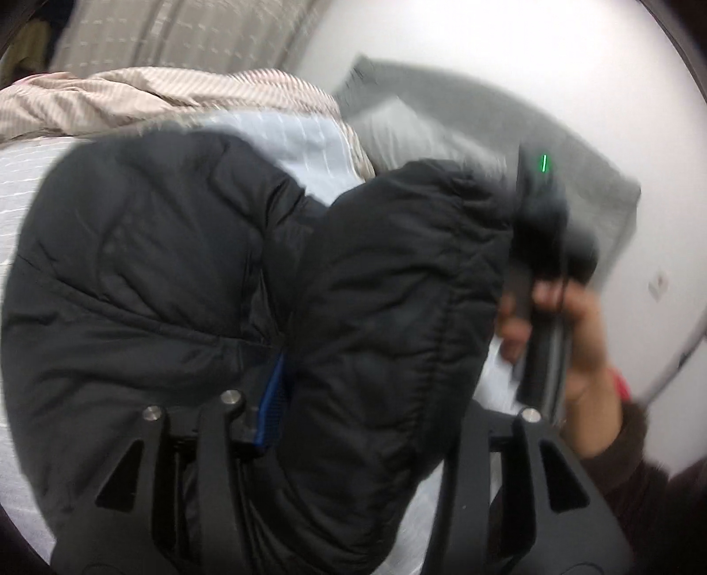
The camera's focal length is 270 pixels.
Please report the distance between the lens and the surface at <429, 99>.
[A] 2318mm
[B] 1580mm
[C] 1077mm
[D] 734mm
[C] 1077mm

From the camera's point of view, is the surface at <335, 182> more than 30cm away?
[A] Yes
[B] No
[A] Yes

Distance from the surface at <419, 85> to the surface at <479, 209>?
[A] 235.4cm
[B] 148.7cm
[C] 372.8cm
[B] 148.7cm

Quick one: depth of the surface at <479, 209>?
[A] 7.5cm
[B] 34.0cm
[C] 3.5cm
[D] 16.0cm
[A] 7.5cm

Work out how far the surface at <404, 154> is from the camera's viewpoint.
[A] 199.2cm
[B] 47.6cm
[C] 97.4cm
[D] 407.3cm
[C] 97.4cm

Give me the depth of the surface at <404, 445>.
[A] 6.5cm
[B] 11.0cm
[A] 6.5cm

